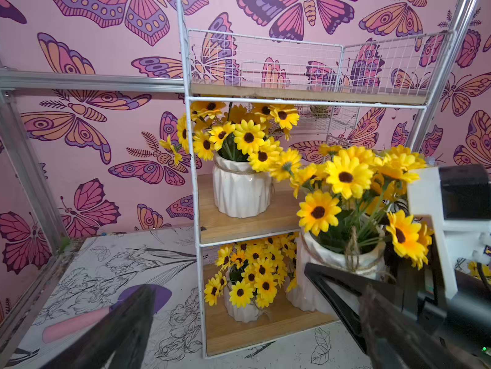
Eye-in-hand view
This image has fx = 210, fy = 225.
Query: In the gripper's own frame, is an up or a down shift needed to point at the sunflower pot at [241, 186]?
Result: Move down.
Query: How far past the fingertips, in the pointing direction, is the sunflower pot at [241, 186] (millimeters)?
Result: The sunflower pot at [241, 186]: 183 mm.
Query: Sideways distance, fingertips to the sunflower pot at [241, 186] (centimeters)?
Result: 2.2 cm left, roughly.
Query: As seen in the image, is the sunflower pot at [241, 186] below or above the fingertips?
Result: The sunflower pot at [241, 186] appears above the fingertips in the image.
